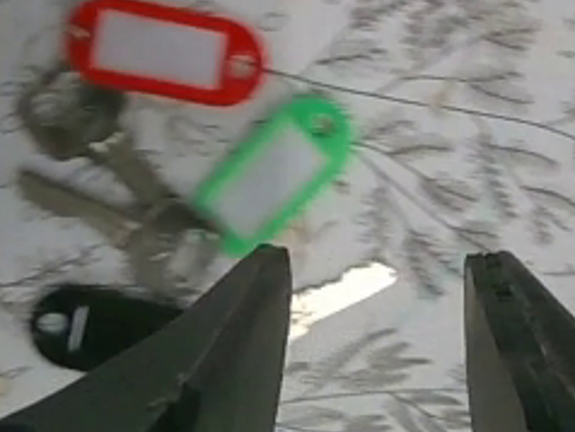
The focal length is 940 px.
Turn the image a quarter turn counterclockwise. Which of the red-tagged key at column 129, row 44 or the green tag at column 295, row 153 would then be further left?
the red-tagged key

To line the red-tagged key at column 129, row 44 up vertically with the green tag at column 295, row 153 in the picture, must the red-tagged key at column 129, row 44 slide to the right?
yes

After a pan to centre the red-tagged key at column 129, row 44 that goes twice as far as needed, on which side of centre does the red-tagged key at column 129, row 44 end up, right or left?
right

